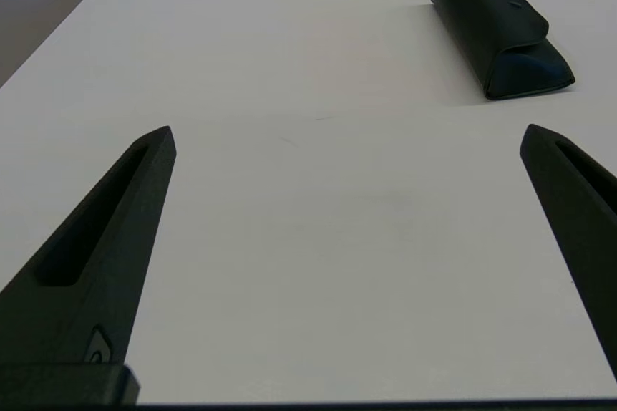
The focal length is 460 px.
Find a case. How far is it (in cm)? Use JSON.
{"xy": [499, 31], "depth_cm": 33.2}
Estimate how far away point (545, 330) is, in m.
0.206
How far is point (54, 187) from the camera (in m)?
0.297
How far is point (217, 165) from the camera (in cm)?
30.4
